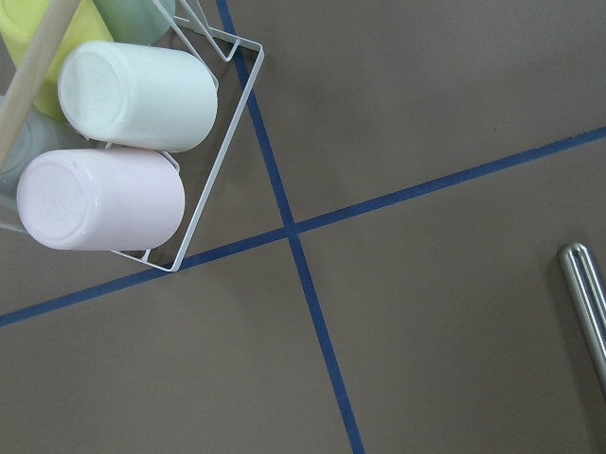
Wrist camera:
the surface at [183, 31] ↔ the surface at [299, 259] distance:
25.3 cm.
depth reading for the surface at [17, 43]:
26.7 cm.
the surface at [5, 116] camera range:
24.6 cm.
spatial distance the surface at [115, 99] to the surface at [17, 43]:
7.3 cm.
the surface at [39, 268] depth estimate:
41.3 cm.
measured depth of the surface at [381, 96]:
41.2 cm.
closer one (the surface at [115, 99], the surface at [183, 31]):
The surface at [115, 99].
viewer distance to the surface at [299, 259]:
39.7 cm.
